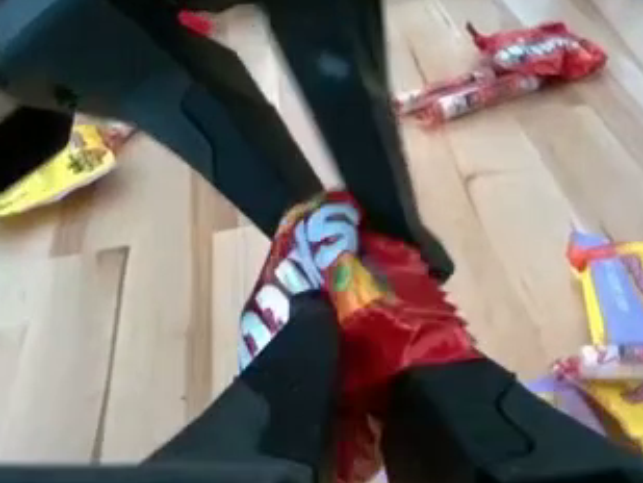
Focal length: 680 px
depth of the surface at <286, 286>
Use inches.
4.3 in

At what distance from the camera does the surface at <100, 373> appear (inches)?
11.3 in

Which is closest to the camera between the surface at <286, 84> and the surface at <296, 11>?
the surface at <296, 11>

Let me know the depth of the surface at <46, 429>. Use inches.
10.6 in

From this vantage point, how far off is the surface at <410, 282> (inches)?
4.0 in

